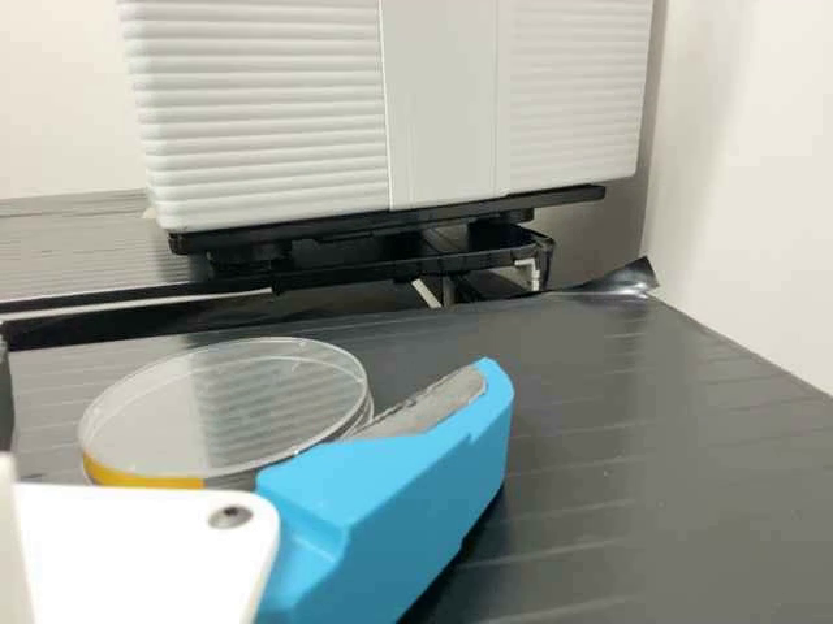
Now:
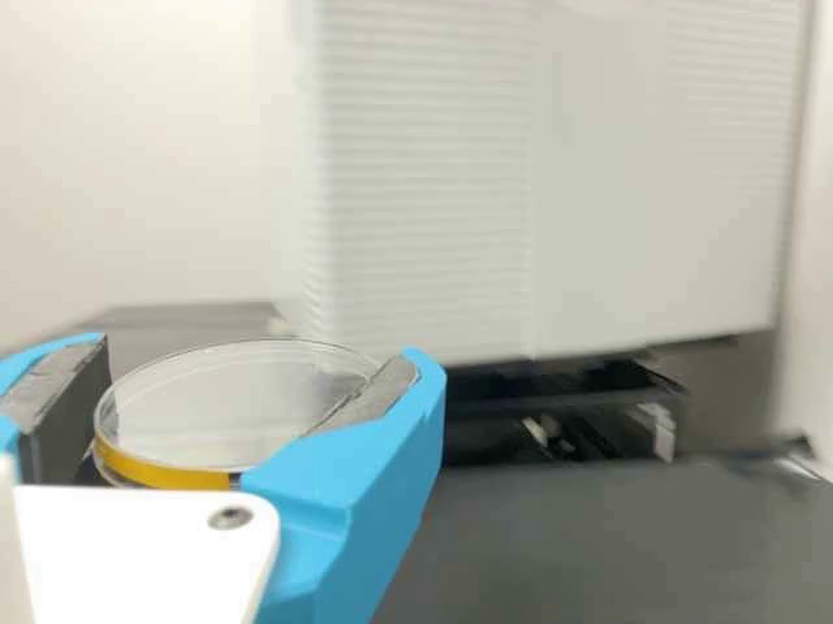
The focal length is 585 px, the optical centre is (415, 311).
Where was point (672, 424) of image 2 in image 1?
[537, 273]
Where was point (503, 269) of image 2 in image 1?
[358, 116]
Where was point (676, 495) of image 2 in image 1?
[523, 325]
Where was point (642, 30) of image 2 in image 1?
out of view
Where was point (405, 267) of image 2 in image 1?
[248, 114]
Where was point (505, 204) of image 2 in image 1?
[354, 41]
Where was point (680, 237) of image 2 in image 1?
[539, 79]
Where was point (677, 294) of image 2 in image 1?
[539, 141]
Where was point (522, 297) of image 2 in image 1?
[381, 147]
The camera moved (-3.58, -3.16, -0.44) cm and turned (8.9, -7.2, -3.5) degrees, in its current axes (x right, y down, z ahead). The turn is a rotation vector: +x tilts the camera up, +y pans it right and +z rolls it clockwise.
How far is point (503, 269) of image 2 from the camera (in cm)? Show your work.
Match in image 1: (358, 116)
Lens distortion: small
Without the rotation = (358, 116) rotated by (-8.9, 7.2, 3.5) degrees = (441, 212)
Shift in x = 441 - 503 = -62 px
Pixels from centre = 441 - 415 = 26 px
Depth = (focal length * move right - pixels from centre * move ahead) / shift = (585 * (-3.58) - 26 * (-0.44)) / (-62) = (-2094.3 - (-11.44)) / (-62) = -2082.86 / (-62) = 33.6 cm
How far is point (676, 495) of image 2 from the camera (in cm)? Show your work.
Match in image 1: (523, 325)
Lens distortion: small
Without the rotation = (523, 325) rotated by (-8.9, 7.2, 3.5) degrees = (600, 428)
Shift in x = 600 - 676 = -76 px
Pixels from centre = 600 - 415 = 185 px
Depth = (focal length * move right - pixels from centre * move ahead) / shift = (585 * (-3.58) - 185 * (-0.44)) / (-76) = (-2094.3 - (-81.4)) / (-76) = -2012.9 / (-76) = 26.5 cm
